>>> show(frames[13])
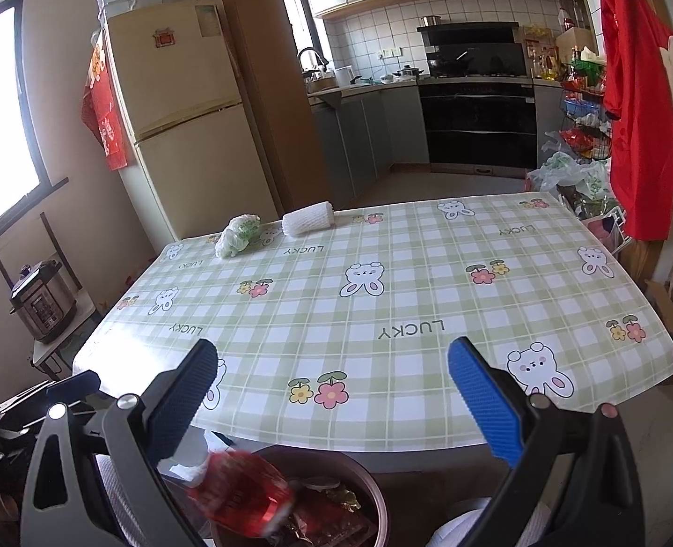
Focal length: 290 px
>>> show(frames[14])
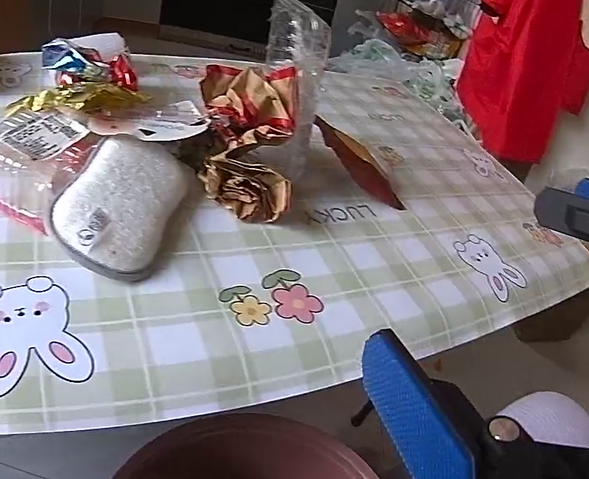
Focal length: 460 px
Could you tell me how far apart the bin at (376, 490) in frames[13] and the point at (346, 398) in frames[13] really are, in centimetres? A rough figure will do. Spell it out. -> fifteen centimetres
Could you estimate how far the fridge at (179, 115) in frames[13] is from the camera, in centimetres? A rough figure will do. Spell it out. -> seventy-six centimetres
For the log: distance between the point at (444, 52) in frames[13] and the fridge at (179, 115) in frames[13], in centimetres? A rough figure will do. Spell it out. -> two hundred twenty-four centimetres
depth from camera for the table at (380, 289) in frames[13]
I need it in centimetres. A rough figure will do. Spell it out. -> forty-seven centimetres
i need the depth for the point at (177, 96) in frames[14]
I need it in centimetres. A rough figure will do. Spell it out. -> fifty-seven centimetres
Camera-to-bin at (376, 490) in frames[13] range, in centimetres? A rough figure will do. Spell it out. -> thirty centimetres
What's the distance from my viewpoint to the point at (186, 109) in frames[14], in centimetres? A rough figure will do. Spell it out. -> forty-eight centimetres
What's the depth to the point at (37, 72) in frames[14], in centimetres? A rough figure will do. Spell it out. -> fifty-three centimetres
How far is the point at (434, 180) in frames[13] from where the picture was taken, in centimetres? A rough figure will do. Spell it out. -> two hundred nine centimetres
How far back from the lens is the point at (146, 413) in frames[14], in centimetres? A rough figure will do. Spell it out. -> twenty-five centimetres
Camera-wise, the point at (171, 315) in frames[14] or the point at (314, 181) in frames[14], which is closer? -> the point at (171, 315) in frames[14]
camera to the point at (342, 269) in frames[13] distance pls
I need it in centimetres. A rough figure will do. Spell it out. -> fifty-four centimetres
